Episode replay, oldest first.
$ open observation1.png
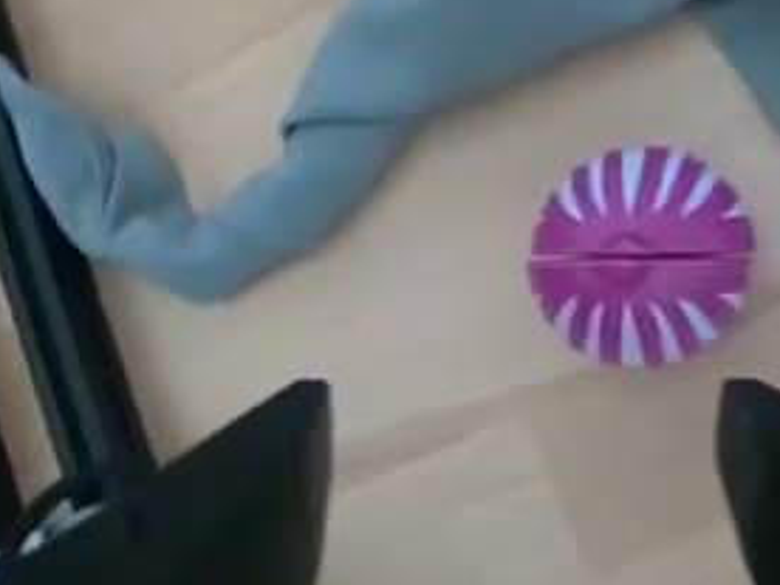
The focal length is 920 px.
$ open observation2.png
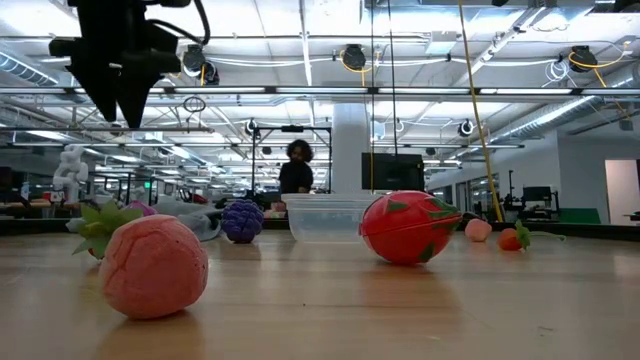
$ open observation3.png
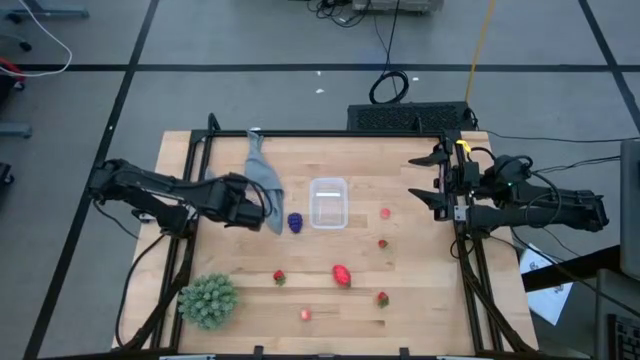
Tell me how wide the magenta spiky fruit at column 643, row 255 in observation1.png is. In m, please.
0.052 meters
